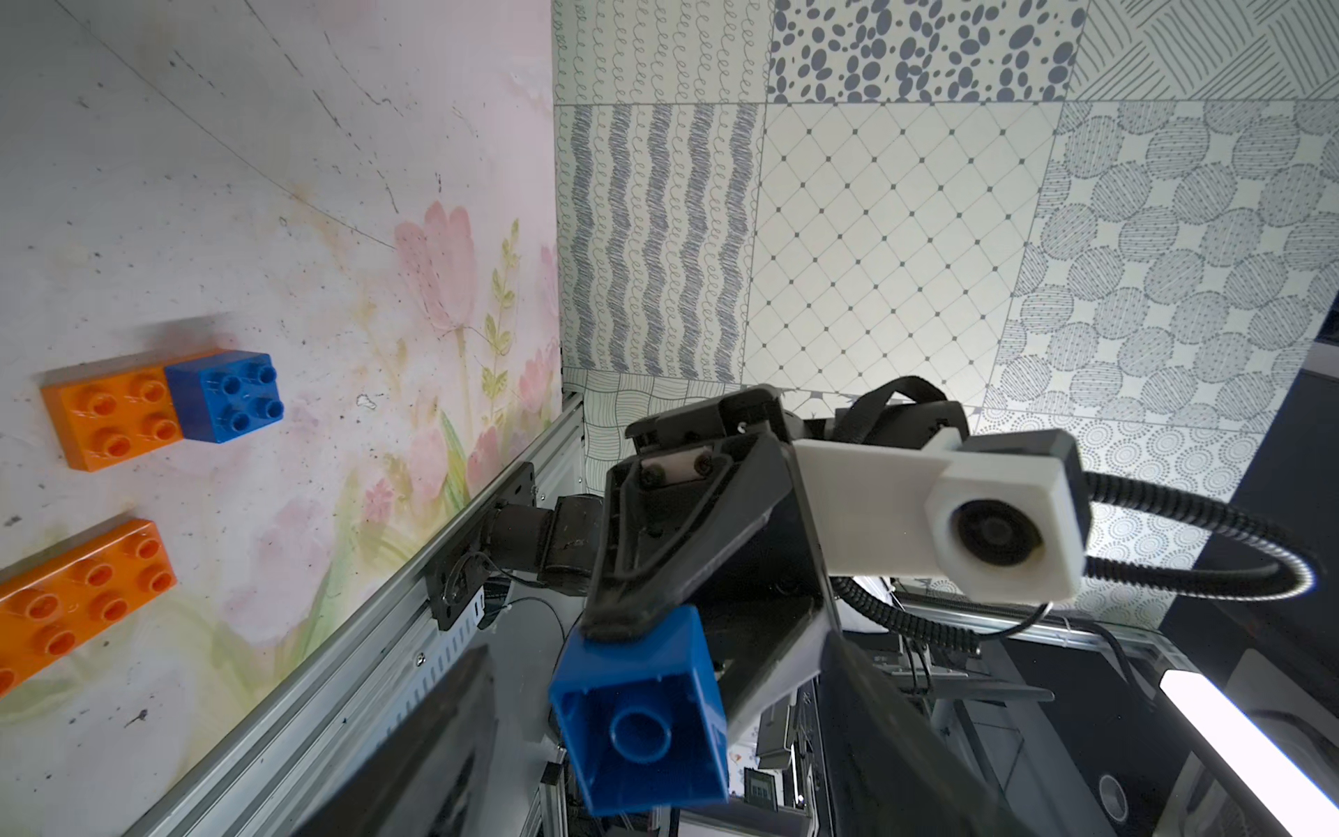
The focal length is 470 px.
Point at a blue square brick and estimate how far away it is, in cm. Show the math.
Pixel: (225, 390)
Edges: (216, 354), (235, 437)
Size in the image = sqrt((235 - 216)^2 + (437 - 354)^2) = 85 px
Physical size ≈ 3.5 cm
Depth = focal length * physical size / size in the image = 470 * 3.5 / 85 = 19.4 cm
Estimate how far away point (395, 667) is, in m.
0.376
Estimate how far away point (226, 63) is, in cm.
22.0
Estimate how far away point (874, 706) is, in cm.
7.4
